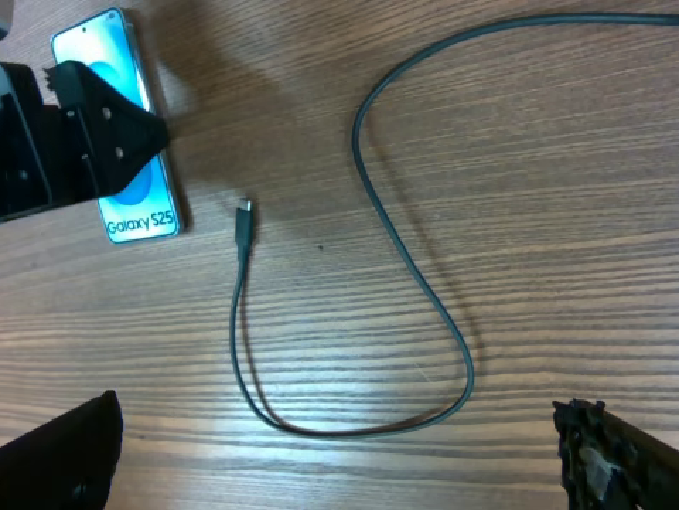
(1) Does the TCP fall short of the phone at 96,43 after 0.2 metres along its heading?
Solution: yes
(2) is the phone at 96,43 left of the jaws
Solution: yes
